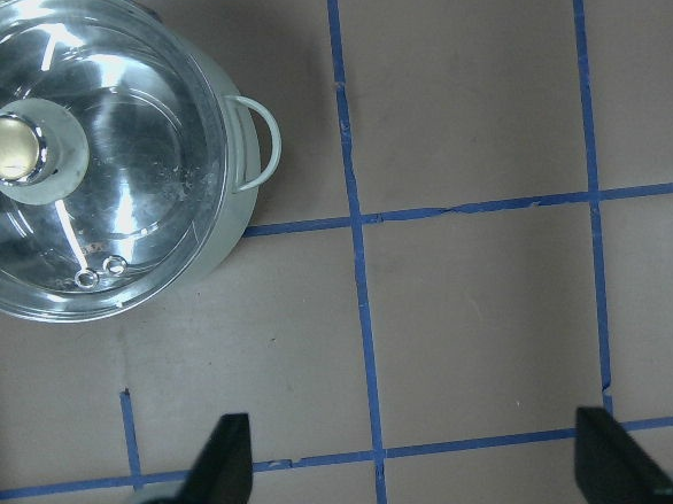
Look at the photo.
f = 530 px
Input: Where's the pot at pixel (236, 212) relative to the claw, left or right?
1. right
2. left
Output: 2. left
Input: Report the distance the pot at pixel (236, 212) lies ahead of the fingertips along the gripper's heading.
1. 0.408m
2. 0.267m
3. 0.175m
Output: 2. 0.267m
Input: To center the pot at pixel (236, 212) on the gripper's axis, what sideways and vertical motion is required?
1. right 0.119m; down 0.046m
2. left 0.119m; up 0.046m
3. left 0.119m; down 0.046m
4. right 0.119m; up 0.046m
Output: 2. left 0.119m; up 0.046m
